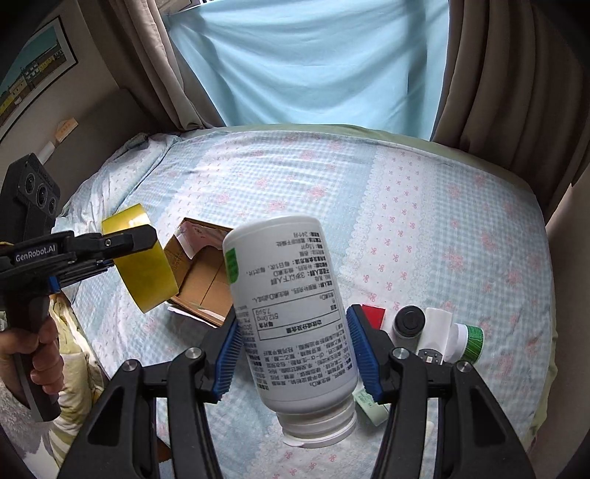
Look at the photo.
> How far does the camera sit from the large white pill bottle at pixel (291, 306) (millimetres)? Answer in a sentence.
The camera sees the large white pill bottle at pixel (291, 306) at a depth of 82 mm.
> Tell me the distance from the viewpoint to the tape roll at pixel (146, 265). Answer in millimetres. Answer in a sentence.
The distance between the lens and the tape roll at pixel (146, 265) is 156 mm.
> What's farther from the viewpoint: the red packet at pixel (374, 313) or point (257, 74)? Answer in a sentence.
Between the red packet at pixel (374, 313) and point (257, 74), the more distant from the lens is point (257, 74).
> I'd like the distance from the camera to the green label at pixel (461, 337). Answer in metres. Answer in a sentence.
Looking through the camera, the green label at pixel (461, 337) is about 0.268 m away.
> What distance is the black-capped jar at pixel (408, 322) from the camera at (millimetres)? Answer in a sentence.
The black-capped jar at pixel (408, 322) is at a depth of 323 mm.
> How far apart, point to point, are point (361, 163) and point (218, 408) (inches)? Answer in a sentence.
From point (361, 163) to point (218, 408) it is 26.7 in.
